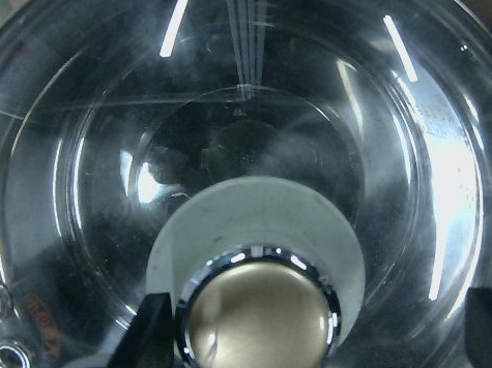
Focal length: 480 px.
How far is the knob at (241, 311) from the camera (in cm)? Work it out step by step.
Physical span ~ 4.3 cm
Edge pixels: (177, 311), (338, 311)
Apparent span = 338 - 177 = 161 px
Depth = focal length * physical span / apparent span = 480 * 4.3 / 161 = 12.8 cm
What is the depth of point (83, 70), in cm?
20.1
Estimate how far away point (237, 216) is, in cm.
14.3
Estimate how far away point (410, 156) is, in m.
0.235
